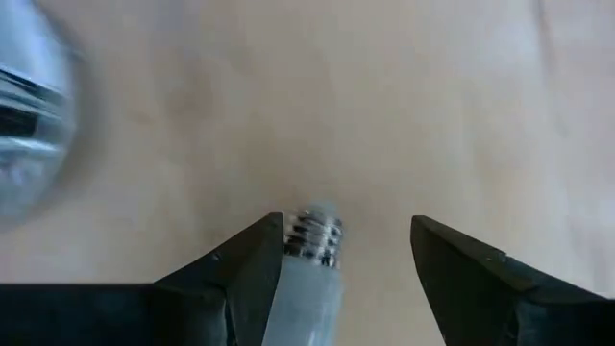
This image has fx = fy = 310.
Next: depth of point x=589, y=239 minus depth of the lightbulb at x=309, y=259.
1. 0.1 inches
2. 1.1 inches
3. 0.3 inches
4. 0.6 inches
2. 1.1 inches
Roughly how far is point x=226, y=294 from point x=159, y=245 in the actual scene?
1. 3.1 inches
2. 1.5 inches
1. 3.1 inches
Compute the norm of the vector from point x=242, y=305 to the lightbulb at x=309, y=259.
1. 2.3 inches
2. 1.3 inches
1. 2.3 inches
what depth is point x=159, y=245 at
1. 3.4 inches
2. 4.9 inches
2. 4.9 inches
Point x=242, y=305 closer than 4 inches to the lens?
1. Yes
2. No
1. Yes
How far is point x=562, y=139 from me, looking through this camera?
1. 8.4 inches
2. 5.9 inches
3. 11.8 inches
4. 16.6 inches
2. 5.9 inches
